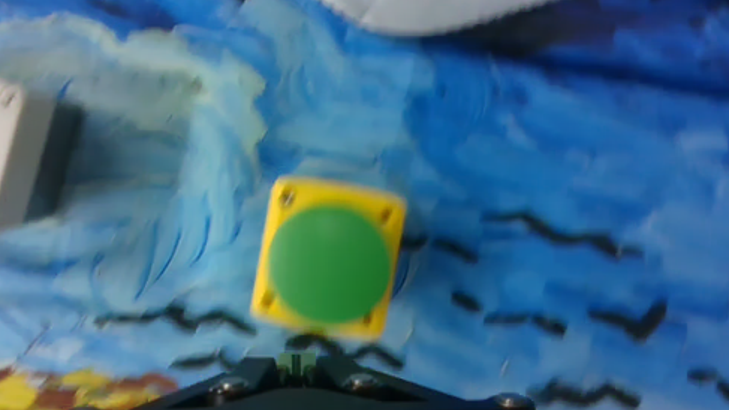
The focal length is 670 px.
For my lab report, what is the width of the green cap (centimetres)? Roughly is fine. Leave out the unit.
6
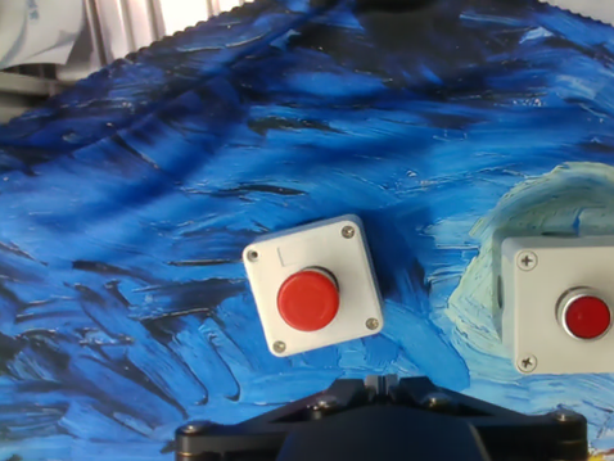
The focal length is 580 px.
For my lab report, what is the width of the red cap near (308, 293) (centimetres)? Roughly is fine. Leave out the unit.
3
